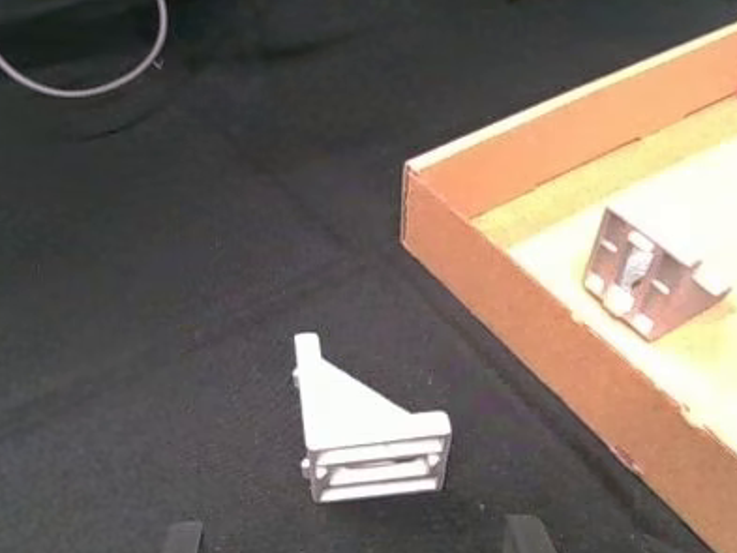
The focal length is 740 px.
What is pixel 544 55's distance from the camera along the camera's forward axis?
407 mm

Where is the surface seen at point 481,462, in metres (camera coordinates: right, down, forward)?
(0.035, 0.058, 0.234)

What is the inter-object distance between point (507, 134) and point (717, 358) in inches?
4.34

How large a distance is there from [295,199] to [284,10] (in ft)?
0.56

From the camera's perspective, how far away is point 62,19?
1.397 ft

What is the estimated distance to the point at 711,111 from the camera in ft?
1.21

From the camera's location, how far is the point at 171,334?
265mm

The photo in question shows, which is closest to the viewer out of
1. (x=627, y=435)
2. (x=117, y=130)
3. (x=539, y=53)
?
(x=627, y=435)

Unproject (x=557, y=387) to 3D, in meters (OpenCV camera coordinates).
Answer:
(0.062, 0.037, 0.249)

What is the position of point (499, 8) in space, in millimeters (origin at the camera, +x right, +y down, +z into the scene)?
(75, -156, 441)

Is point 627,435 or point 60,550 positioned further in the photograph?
point 627,435

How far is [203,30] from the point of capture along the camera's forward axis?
419 millimetres

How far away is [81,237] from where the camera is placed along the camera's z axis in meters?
0.30

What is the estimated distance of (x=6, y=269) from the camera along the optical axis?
285mm

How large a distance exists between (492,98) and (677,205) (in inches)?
4.14

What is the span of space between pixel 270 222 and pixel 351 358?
0.259ft

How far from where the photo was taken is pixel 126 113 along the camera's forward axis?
1.183ft

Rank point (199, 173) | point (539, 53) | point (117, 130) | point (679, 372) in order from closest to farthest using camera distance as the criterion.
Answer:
point (679, 372), point (199, 173), point (117, 130), point (539, 53)

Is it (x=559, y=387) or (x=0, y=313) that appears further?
(x=0, y=313)

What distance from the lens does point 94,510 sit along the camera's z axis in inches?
8.50

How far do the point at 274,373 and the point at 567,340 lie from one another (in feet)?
0.32

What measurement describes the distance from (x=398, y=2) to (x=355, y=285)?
0.23 m

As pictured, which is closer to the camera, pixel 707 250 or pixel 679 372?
pixel 679 372
